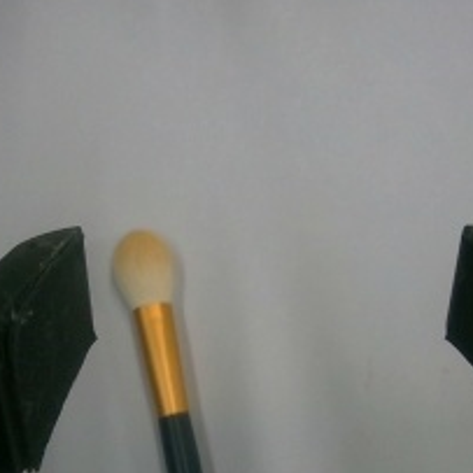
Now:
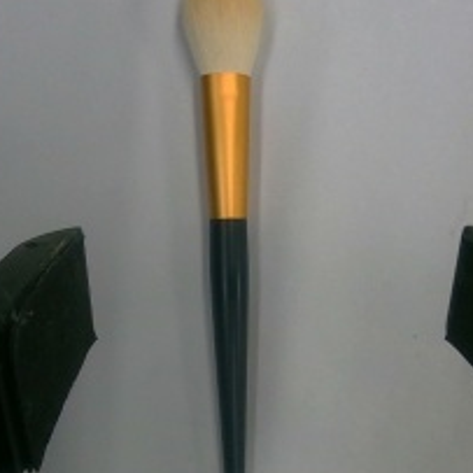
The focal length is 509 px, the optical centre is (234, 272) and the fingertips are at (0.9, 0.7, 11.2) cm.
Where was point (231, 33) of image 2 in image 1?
[150, 276]
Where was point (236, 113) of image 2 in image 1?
[164, 331]
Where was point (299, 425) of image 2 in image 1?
out of view
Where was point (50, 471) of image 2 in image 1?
out of view
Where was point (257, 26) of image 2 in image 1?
[169, 268]
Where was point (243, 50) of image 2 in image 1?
[161, 285]
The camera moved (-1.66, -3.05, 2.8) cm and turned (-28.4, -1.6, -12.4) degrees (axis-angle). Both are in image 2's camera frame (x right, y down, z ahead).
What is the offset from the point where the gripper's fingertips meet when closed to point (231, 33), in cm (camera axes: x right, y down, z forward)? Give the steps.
Match in image 1: (150, 276)
Lens distortion: small
With the camera's turn undone = (150, 276) rotated by (28.4, 1.6, 12.4) degrees = (185, -16)
Disparity in y = -16 − 33 = -49 px
Pixels from centre = -16 − 272 = -288 px
Depth = (focal length × move down − pixels from centre × move ahead) / disparity = (509 × (-3.05) − (-288) × 2.8) / (-49) = (-1552.45 − (-806.4)) / (-49) = -746.05 / (-49) = 15.2 cm
Right of the camera = (x − centre x) × depth / focal length = (231 − 234) × 15.2 / 509 = -0.1 cm
Down from the camera = (y − centre y) × depth / focal length = (33 − 272) × 15.2 / 509 = -7.1 cm
Offset = (right, down, depth) − fingertips = (-0.1, -7.1, 15.2) − (0.9, 0.7, 11.2) = (-1.0, -7.8, 4.0) cm
Between the fingers? no
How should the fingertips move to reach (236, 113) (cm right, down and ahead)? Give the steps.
Match in image 1: (164, 331)
Lens distortion: small
With the camera's turn undone = (164, 331) rotated by (28.4, 1.6, 12.4) degrees = (191, 54)
Disparity in y = 54 − 113 = -59 px
Pixels from centre = 54 − 272 = -218 px
Depth = (focal length × move down − pixels from centre × move ahead) / disparity = (509 × (-3.05) − (-218) × 2.8) / (-59) = (-1552.45 − (-610.4)) / (-59) = -942.05 / (-59) = 16.0 cm
Right of the camera = (x − centre x) × depth / focal length = (236 − 234) × 16.0 / 509 = 0.1 cm
Down from the camera = (y − centre y) × depth / focal length = (113 − 272) × 16.0 / 509 = -5.0 cm
Offset = (right, down, depth) − fingertips = (0.1, -5.0, 16.0) − (0.9, 0.7, 11.2) = (-0.8, -5.7, 4.8) cm
Between the fingers? no
